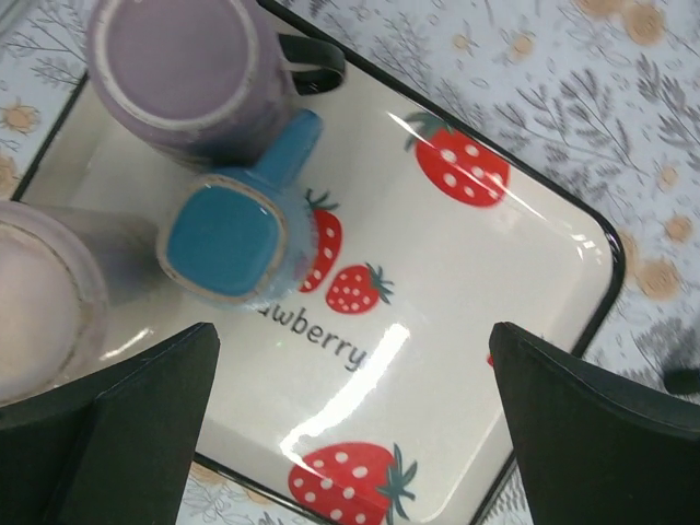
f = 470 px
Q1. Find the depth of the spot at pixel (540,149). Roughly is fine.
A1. Estimated at 313 millimeters.

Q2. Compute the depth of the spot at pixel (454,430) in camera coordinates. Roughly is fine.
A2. The depth is 316 millimeters.

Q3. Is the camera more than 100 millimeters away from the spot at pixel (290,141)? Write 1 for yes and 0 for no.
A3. 1

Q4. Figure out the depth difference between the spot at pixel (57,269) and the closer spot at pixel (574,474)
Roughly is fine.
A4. Looks like 91 millimeters.

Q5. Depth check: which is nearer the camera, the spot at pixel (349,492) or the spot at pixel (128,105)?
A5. That's the spot at pixel (128,105).

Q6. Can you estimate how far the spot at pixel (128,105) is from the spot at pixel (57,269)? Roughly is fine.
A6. Close to 77 millimeters.

